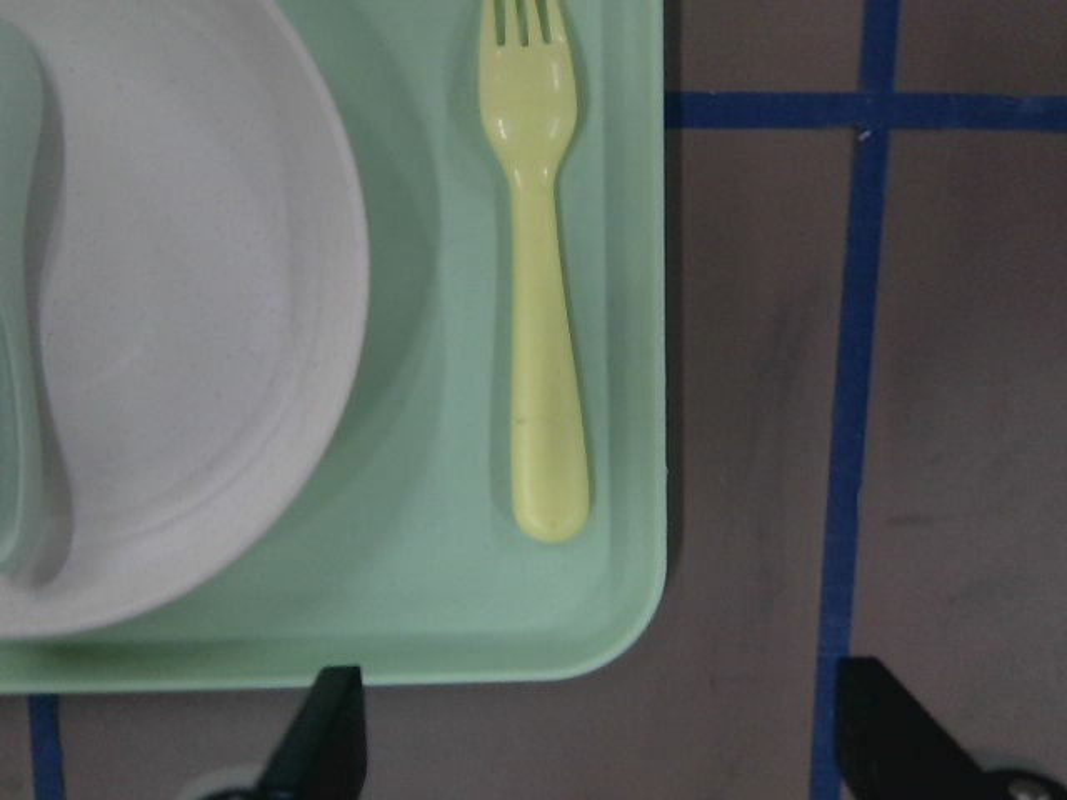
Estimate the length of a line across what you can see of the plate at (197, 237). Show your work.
Actual size ≈ 9.5 cm
Edges: (37, 318), (364, 318)
Size in the image = 364 - 37 = 327 px
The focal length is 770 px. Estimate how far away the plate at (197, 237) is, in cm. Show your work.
Distance = focal length * actual size / size in the image = 770 * 9.5 / 327 = 22.4 cm
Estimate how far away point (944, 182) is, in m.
0.215
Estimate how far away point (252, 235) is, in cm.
21.6
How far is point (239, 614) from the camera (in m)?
0.232
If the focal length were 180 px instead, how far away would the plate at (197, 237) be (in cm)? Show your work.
Distance = focal length * actual size / size in the image = 180 * 9.5 / 327 = 5.2 cm
